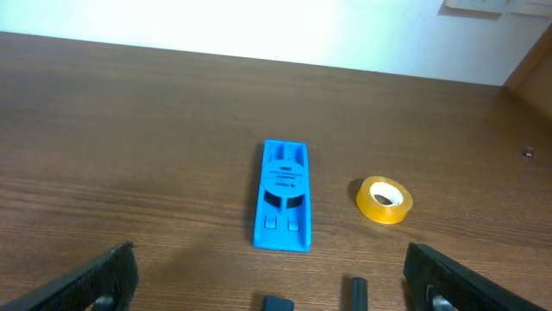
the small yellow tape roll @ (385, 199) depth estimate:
321 mm
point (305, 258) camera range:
256 mm
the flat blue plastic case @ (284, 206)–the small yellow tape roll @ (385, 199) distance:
126 mm
